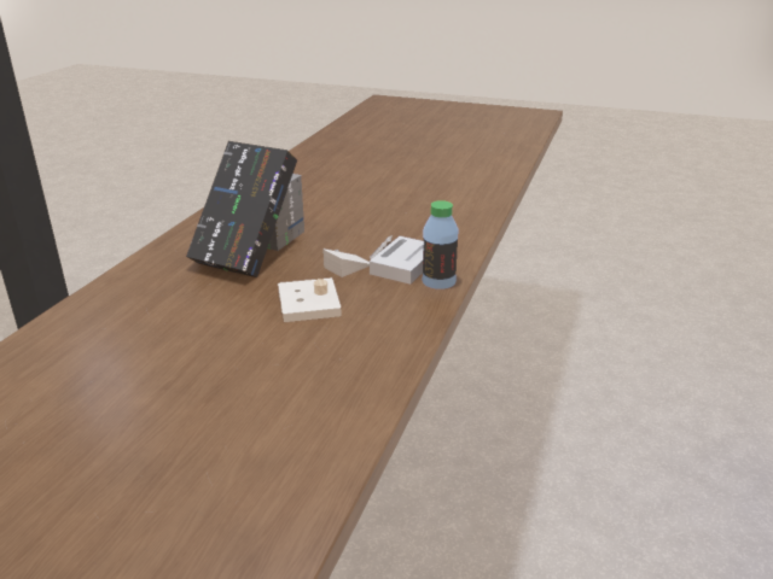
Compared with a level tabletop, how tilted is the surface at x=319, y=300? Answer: 1°
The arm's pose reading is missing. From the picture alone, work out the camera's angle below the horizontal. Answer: 29°
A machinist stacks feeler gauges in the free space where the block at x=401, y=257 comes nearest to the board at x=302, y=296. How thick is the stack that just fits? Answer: 6.5 centimeters
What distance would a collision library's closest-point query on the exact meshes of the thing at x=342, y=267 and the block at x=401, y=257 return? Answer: 1.0 centimeters
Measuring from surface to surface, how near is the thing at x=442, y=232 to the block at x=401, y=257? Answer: 0.8 centimeters
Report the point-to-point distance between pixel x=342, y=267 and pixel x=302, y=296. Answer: 9.6 centimeters
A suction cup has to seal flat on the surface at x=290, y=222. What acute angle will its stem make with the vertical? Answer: 90°
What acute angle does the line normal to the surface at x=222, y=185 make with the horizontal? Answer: 42°
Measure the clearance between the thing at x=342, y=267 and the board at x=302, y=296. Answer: 3.0 centimeters
